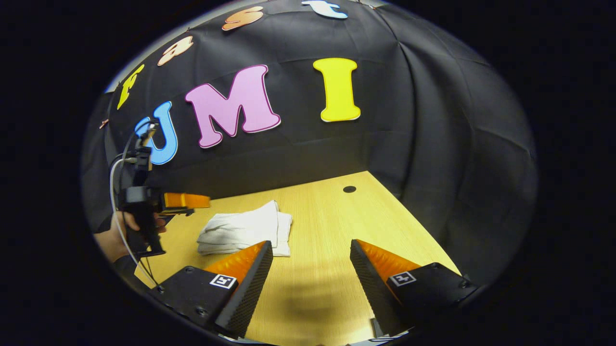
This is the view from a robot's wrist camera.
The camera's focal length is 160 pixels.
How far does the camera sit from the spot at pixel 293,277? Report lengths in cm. 29.6 cm or so.
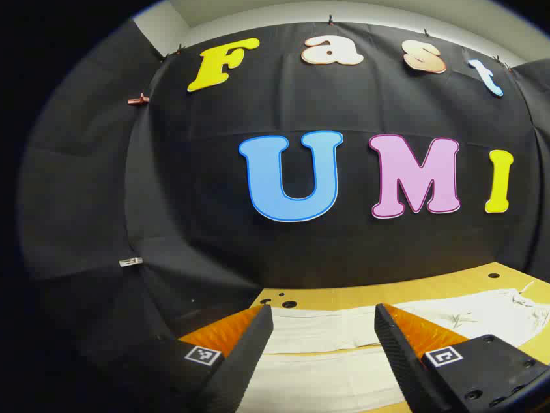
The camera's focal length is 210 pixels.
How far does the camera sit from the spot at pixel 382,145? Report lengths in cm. 55.6 cm or so.
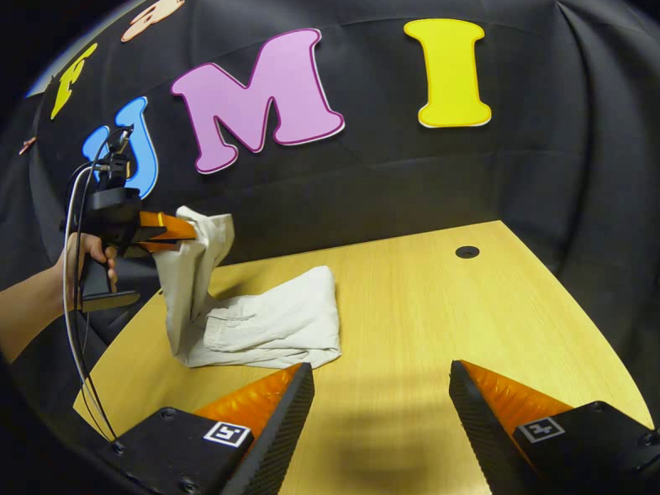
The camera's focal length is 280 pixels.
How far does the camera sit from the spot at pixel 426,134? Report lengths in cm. 50.6 cm or so.
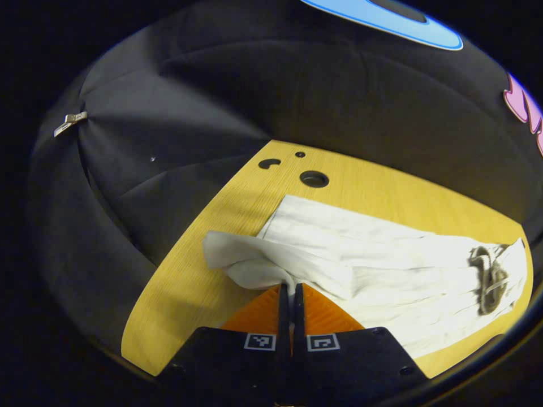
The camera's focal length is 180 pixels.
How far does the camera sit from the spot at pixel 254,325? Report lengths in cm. 7.4 cm or so.
